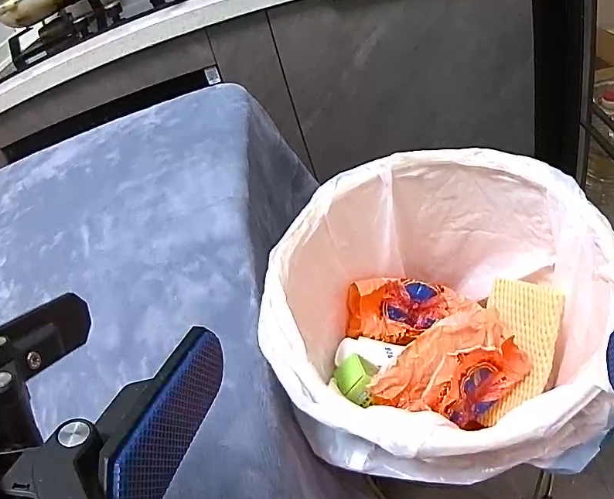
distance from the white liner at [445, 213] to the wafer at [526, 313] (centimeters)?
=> around 11.7 cm
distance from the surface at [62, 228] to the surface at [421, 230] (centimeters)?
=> around 38.0 cm
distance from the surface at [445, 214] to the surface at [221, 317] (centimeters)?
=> around 22.0 cm
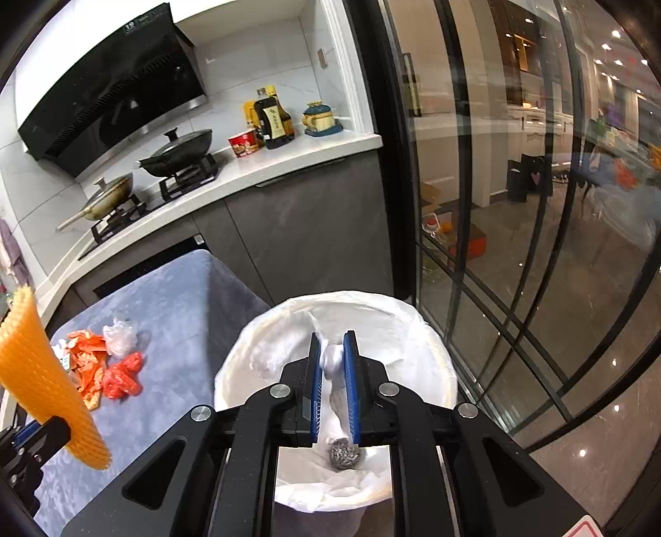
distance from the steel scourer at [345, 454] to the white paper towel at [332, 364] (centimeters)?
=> around 31.4 cm
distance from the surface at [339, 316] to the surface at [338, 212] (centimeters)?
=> around 58.1 cm
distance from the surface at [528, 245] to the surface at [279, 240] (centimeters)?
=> around 72.5 cm
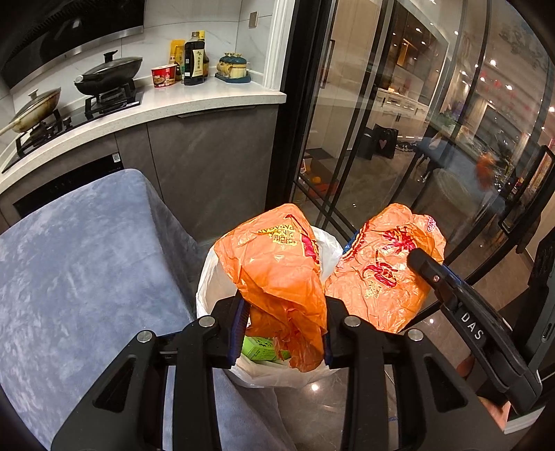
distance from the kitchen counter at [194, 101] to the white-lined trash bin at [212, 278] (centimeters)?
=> around 59.2 cm
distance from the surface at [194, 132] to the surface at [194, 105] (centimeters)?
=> around 10.6 cm
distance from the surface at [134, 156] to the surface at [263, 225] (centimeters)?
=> around 73.5 cm
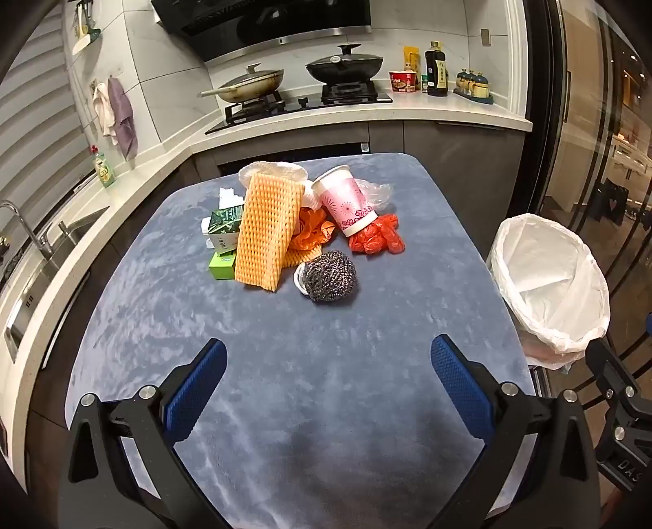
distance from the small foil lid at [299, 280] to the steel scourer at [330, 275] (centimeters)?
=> around 4.7 cm
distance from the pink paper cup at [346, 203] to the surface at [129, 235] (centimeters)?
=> around 64.1 cm
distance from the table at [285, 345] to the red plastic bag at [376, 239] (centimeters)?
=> around 17.1 cm
